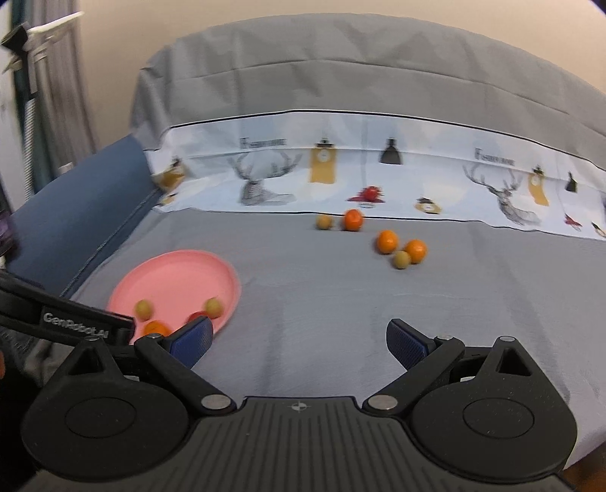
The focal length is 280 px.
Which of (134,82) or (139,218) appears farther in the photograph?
(134,82)

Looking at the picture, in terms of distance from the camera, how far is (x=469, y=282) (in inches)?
15.61

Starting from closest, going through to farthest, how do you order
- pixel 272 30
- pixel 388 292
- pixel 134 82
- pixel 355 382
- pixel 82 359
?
pixel 82 359 → pixel 355 382 → pixel 388 292 → pixel 272 30 → pixel 134 82

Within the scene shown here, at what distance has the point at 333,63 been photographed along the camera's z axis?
553mm

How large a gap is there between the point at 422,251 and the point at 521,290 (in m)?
0.195

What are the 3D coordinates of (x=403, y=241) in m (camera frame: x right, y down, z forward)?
(0.182, -0.021, 0.487)

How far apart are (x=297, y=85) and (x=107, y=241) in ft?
1.761

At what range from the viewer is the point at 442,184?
628 mm

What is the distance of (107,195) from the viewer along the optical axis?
46.3 centimetres

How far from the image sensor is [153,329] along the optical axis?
0.308m

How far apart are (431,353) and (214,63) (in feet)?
2.473

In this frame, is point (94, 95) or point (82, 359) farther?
point (94, 95)

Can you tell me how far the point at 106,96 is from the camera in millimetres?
775

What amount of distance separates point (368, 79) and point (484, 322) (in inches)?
22.51

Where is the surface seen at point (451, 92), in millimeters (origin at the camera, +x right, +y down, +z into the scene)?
(377, -405, 558)

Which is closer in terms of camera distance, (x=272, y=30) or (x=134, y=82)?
(x=272, y=30)

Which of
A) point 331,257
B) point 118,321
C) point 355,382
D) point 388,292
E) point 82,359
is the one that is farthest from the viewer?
point 331,257

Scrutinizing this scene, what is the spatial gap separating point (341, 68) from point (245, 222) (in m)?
0.424

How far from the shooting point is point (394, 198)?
601 mm

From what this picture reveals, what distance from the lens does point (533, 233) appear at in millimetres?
488

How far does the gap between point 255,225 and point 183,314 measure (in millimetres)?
239

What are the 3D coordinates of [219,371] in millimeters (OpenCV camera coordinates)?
(-96, 137, 302)

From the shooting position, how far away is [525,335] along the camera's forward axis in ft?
0.988
